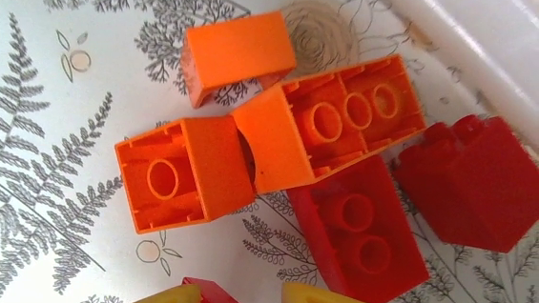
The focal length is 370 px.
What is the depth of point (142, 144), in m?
0.124
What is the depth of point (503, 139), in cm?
13.2
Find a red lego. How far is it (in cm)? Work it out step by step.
Pixel: (469, 177)
Edge pixels: (432, 125), (516, 241)
Apparent size = √((516 − 432)² + (241 − 125)²) = 143 px
Physical size ≈ 5.2 cm
Depth = focal length × physical size / apparent size = 370 × 5.2 / 143 = 13.5 cm
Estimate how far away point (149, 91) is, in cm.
13.9
